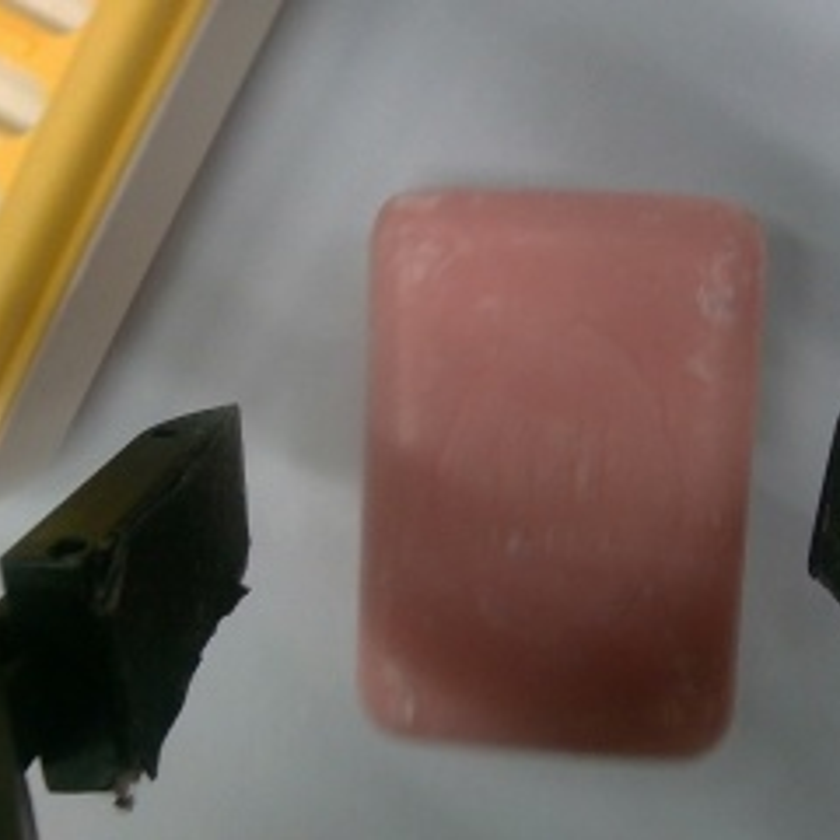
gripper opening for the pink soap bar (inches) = 2.0
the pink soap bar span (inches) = 2.9
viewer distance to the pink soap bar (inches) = 4.0
